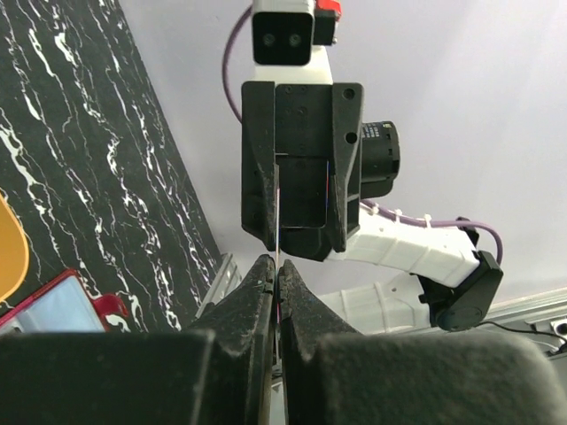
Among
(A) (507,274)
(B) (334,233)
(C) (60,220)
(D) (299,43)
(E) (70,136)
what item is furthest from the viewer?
(A) (507,274)

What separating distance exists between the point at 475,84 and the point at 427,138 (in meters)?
0.122

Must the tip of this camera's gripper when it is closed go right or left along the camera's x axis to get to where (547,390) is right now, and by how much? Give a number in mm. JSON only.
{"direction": "right", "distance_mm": 25}

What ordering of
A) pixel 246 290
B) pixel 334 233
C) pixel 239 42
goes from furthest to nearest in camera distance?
1. pixel 239 42
2. pixel 334 233
3. pixel 246 290

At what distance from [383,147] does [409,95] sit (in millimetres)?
419

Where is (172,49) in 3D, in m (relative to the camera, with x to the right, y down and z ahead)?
(-0.207, -0.305, 0.712)

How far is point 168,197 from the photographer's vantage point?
63.5cm

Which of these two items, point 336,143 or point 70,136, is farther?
point 70,136

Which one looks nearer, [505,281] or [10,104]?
[10,104]

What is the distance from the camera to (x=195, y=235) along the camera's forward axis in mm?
702

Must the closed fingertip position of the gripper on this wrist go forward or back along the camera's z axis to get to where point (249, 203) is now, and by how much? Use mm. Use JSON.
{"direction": "forward", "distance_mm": 113}

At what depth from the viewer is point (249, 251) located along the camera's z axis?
837mm

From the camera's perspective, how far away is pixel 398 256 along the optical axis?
0.433 metres

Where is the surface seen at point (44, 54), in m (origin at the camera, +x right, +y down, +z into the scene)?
(-0.271, -0.180, 0.430)

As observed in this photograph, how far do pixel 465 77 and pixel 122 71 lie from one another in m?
0.587

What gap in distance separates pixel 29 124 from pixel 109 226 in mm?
137

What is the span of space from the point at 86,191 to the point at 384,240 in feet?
1.104

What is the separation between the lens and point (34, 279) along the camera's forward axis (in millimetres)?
325

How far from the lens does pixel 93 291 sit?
15.50 inches

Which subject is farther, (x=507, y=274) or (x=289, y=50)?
(x=507, y=274)

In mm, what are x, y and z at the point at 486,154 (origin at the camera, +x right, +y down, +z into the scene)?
(388, -111, 729)

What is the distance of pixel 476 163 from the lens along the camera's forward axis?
0.736m

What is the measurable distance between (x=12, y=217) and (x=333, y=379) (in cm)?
30.9

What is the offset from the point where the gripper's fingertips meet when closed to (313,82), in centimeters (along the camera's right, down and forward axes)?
(2.4, -11.1, 12.4)

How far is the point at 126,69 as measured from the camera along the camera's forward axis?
62.0cm

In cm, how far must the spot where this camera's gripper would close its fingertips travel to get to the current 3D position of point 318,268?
69.6

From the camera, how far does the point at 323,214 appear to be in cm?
27.0
